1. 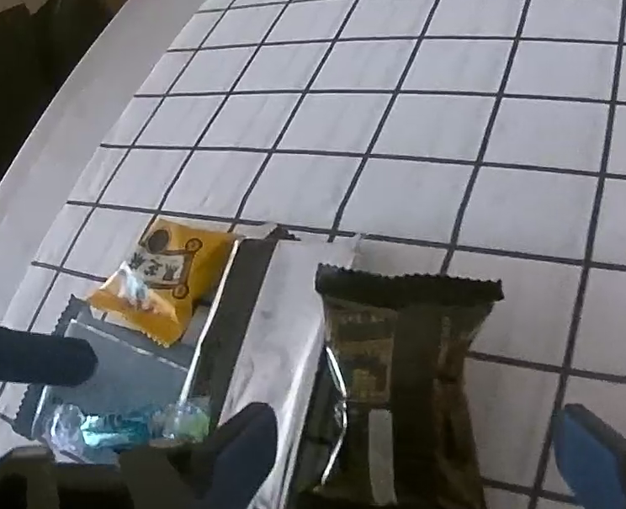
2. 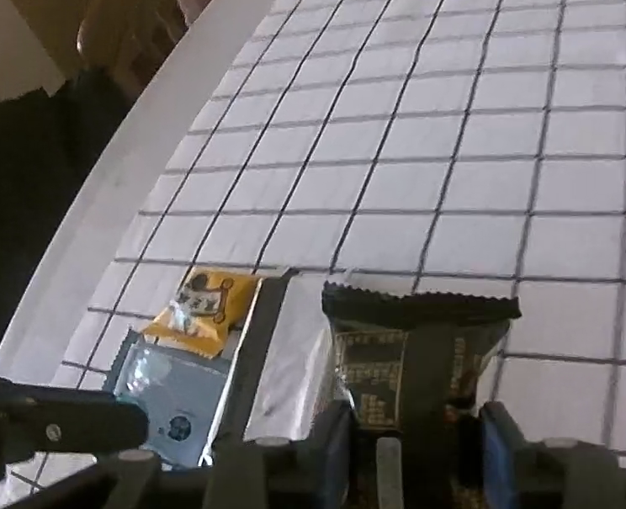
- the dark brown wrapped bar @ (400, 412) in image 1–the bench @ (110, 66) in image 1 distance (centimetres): 33.1
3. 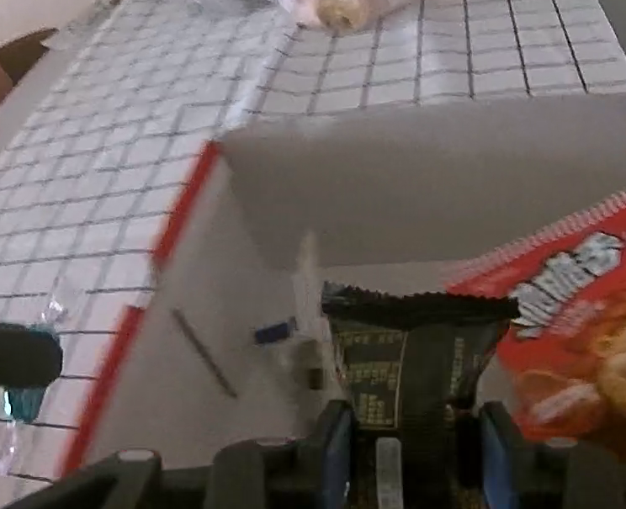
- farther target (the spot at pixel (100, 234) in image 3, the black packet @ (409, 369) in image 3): spot at pixel (100, 234) in image 3
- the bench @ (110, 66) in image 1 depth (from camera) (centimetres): 39.4
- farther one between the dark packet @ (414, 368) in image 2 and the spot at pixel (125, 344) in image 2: spot at pixel (125, 344) in image 2
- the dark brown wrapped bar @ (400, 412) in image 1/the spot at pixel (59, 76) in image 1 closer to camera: dark brown wrapped bar @ (400, 412) in image 1
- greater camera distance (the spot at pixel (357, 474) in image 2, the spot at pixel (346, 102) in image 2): spot at pixel (346, 102) in image 2
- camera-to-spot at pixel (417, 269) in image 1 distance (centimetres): 21.2
